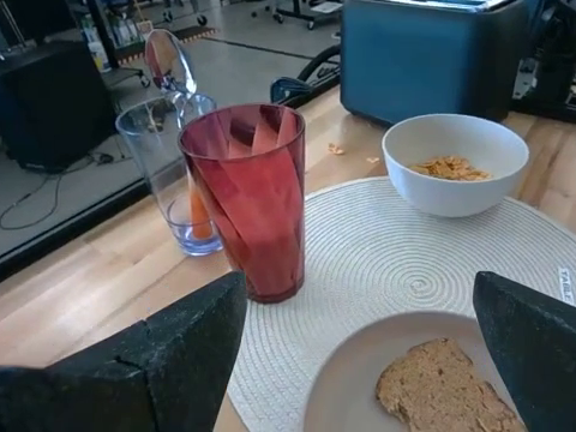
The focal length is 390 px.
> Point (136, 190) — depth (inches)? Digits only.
19.8
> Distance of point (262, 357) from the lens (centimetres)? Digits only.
30.9
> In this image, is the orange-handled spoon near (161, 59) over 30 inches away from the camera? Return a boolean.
False
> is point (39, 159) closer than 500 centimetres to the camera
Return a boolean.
True
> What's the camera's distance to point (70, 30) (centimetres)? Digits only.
381.4
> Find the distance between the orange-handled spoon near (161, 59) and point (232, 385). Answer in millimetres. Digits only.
272
